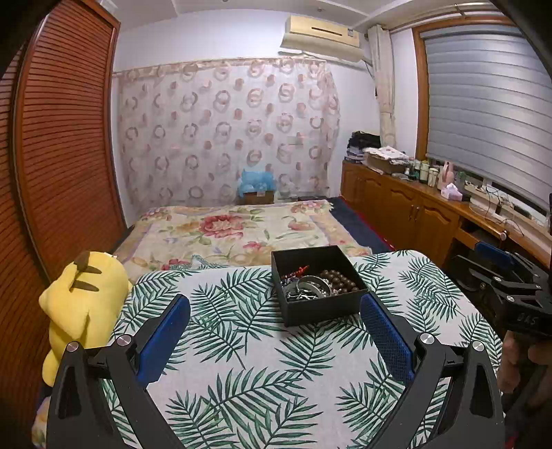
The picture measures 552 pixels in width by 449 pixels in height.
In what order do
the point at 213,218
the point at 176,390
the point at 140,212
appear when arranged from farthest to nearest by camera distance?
the point at 140,212
the point at 213,218
the point at 176,390

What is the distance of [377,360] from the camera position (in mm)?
233

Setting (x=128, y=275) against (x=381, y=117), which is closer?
(x=128, y=275)

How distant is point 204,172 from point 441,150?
2259 millimetres

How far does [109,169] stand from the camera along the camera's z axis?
2.978 feet

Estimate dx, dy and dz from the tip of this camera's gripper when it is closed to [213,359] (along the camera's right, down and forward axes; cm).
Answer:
(-8.3, 13.2, 11.1)

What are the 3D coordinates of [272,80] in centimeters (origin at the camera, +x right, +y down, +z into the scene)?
(-2.7, -150.8, 168.3)

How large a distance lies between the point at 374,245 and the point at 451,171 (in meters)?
0.98

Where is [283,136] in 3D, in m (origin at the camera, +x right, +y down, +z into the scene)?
(0.083, -0.993, 1.974)

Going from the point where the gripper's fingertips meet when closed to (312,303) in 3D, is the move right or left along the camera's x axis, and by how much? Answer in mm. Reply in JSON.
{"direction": "right", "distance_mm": 50}

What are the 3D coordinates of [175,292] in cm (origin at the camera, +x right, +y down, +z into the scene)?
(-18.5, 10.6, 35.1)

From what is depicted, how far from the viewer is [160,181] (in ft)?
6.16

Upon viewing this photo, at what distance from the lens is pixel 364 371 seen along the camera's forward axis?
0.726ft

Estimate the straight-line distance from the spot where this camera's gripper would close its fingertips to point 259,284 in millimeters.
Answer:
255

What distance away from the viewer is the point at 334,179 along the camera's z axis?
2.29 meters

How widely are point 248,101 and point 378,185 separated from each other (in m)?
1.45

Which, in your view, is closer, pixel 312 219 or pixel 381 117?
pixel 312 219

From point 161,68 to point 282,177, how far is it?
175.1 centimetres

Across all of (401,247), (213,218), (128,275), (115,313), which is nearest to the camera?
(115,313)

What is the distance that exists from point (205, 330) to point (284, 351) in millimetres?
121

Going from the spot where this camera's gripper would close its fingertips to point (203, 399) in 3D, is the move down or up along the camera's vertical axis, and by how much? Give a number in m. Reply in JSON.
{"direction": "down", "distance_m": 0.163}

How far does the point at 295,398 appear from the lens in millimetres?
197

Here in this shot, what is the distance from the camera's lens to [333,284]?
35.0 centimetres

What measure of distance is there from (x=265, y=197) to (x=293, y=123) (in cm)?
81.9

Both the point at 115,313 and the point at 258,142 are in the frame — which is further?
the point at 258,142

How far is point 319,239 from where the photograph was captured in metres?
1.08

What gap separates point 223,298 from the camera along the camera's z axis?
0.34 metres
